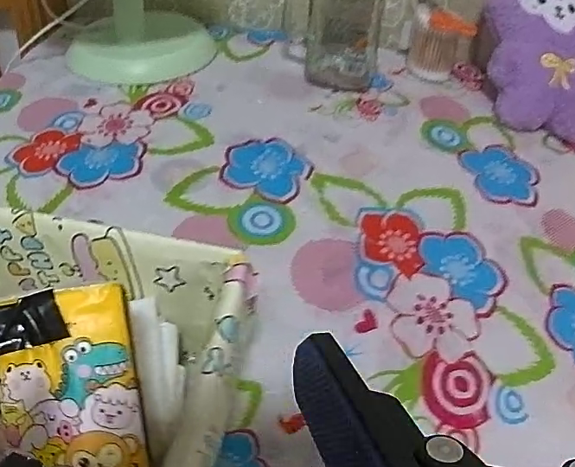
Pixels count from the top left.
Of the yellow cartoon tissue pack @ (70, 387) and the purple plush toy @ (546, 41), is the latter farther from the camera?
Yes.
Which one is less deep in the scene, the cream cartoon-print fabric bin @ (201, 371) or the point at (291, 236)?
cream cartoon-print fabric bin @ (201, 371)
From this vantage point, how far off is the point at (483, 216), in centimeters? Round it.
42
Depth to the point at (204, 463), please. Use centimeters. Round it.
16
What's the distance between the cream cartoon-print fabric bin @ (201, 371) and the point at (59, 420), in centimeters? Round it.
5
